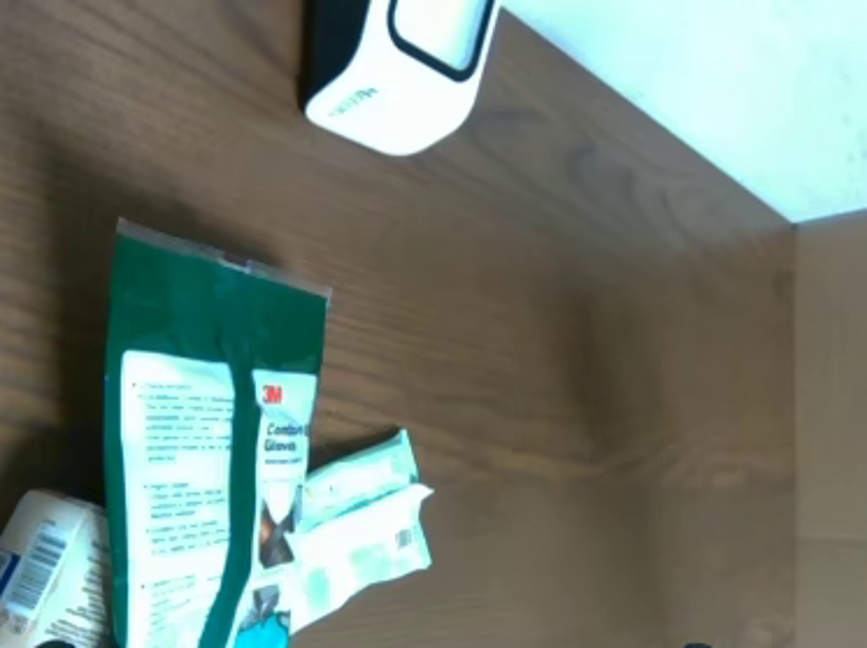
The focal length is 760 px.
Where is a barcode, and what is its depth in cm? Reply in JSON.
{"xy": [45, 553], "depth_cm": 26.6}
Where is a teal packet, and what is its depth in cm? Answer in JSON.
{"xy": [215, 317], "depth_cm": 29.9}
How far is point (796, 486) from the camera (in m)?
0.983
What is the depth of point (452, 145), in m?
0.516
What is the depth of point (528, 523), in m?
0.564
